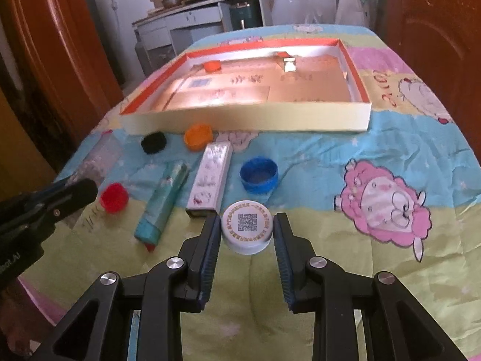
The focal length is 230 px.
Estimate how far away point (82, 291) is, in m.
0.129
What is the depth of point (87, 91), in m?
0.312
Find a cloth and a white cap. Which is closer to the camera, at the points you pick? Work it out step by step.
Cloth: at (338, 237), depth ~ 13.7 cm
White cap: at (246, 231), depth ~ 11.5 cm
Depths: 11.5 < 13.7
Closer to the camera: white cap
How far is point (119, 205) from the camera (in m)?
0.187
